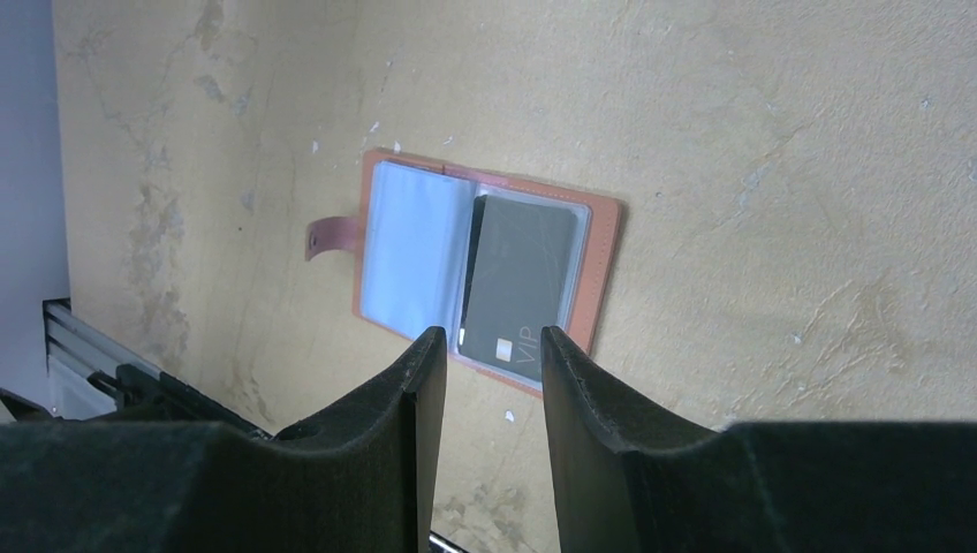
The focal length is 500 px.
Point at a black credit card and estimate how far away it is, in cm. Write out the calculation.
Position in the image: (520, 244)
Edge pixels: (500, 368), (527, 203)
Size in the image = √((527 − 500)² + (368 − 203)²) = 167 px
Actual size ≈ 8.5 cm
Depth = focal length × actual size / size in the image = 500 × 8.5 / 167 = 25.4 cm
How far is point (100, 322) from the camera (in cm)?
53.6
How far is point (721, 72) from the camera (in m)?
0.198
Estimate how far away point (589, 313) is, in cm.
23.5
